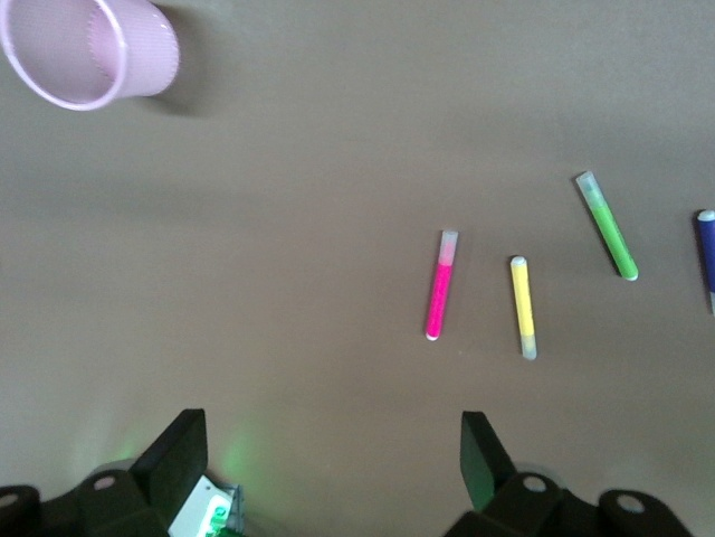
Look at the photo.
Suppose another picture is butted against this photo's left edge. Is the pink cup nearer that shared border than the opposite edge?
Answer: Yes
To push the pink cup off the farther of the photo's left and right edges, which side of it do I poke, right or left?
Answer: Left
